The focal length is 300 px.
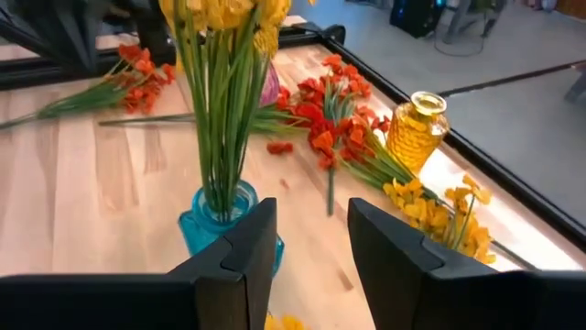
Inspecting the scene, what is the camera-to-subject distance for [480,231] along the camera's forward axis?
30.5 centimetres

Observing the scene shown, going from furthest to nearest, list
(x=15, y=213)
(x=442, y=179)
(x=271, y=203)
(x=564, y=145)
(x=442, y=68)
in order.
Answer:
(x=442, y=68), (x=564, y=145), (x=442, y=179), (x=15, y=213), (x=271, y=203)

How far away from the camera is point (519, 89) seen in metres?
2.445

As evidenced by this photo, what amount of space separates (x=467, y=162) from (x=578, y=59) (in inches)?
149.07

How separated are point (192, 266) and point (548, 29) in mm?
4896

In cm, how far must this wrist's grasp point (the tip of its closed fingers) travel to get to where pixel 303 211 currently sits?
25.5

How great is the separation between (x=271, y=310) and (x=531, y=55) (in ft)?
12.517

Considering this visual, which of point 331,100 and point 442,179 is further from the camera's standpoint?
point 331,100

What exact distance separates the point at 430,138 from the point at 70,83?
1.948 ft

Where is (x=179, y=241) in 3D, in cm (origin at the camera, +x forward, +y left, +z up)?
(31.9, 12.1, -8.6)

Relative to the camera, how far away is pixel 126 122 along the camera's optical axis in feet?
1.486

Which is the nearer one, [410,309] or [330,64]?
[410,309]

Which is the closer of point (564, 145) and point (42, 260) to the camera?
point (42, 260)

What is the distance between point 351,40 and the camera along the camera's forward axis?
2845 millimetres

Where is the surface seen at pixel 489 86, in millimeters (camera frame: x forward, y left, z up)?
(2421, -1634, 616)

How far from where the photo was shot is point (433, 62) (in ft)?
8.733

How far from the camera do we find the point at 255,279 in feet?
0.220

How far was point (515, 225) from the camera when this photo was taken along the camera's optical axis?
0.367 m

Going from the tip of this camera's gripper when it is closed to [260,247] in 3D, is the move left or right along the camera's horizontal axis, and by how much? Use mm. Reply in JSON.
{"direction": "left", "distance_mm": 18}

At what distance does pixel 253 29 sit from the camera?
138 millimetres

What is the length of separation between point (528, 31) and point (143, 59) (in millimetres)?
4434

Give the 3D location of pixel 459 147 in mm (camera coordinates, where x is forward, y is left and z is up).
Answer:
(459, -261, 22)

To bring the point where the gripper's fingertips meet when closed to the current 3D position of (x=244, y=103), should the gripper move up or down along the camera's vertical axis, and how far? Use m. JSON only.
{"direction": "up", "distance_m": 0.052}

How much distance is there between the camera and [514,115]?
2147mm

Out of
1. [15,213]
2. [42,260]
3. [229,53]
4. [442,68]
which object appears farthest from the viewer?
[442,68]

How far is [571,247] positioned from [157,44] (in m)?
0.692

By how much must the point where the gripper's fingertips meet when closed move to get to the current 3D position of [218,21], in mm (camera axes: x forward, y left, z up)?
(21, 43, 80)
